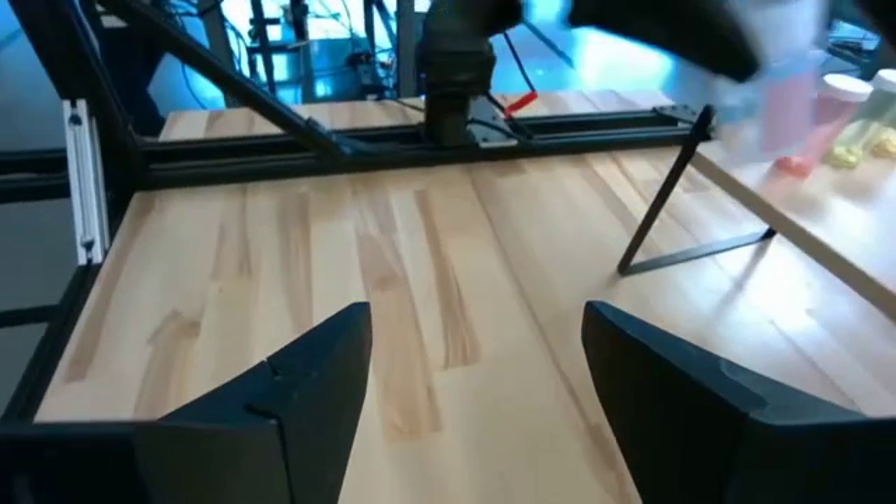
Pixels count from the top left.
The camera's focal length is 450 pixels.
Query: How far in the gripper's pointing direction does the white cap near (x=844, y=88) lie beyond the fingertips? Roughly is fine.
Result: 9 in
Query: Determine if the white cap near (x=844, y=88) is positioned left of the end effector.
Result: no
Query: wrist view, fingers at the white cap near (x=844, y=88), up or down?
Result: up
